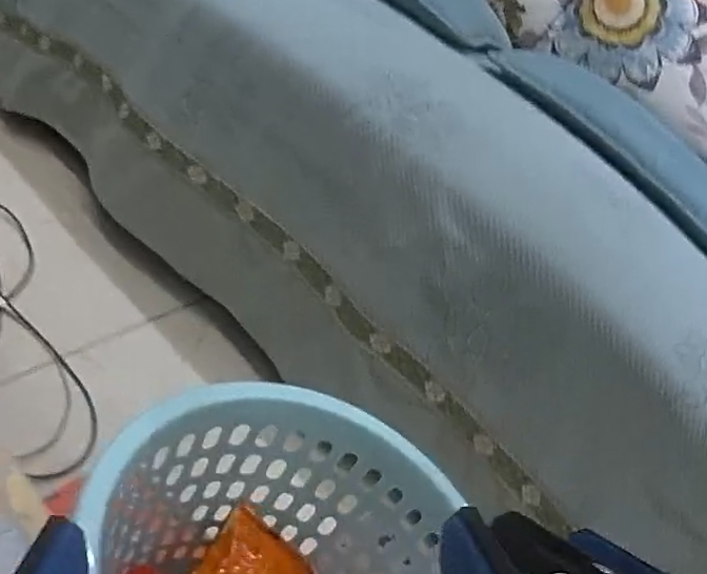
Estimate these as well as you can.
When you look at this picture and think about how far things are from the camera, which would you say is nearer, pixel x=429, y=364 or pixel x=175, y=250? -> Pixel x=429, y=364
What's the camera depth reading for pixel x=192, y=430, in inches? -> 15.0 inches
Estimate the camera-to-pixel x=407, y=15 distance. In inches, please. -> 39.6 inches
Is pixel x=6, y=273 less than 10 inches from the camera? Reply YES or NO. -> NO
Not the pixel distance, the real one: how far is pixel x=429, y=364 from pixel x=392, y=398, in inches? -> 2.9 inches
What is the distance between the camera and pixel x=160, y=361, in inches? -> 32.8 inches
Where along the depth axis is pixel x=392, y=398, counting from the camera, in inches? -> 30.3 inches
